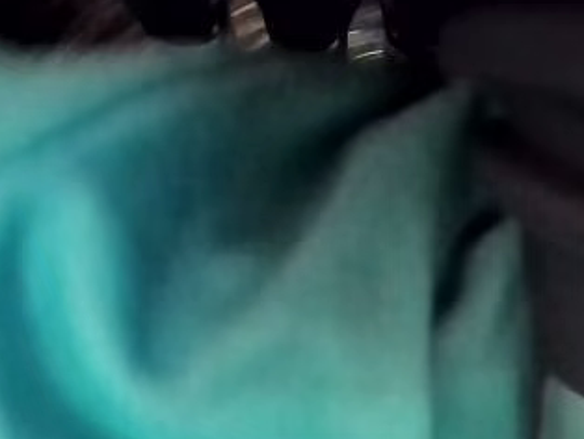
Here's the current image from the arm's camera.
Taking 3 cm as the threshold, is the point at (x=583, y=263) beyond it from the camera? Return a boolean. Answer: True
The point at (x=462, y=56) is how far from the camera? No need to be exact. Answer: Approx. 6 cm
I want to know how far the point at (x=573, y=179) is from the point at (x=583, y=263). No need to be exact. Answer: Approx. 1 cm
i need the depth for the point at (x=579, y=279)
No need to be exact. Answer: Approx. 6 cm
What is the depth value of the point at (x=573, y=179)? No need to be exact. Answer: Approx. 6 cm
